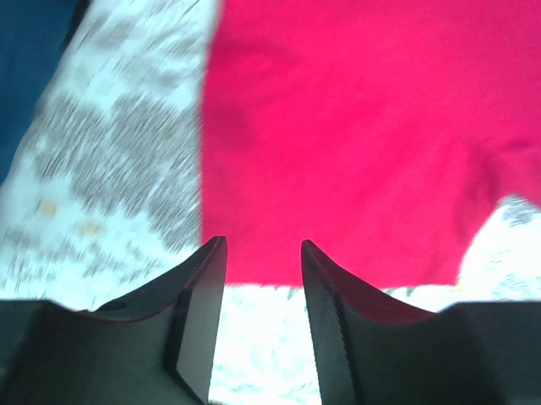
Can you see if the crimson cloth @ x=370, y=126 is left of the fingertips? -> Nope
How far back from the lens is the crimson cloth? -> It's 20.2cm away.
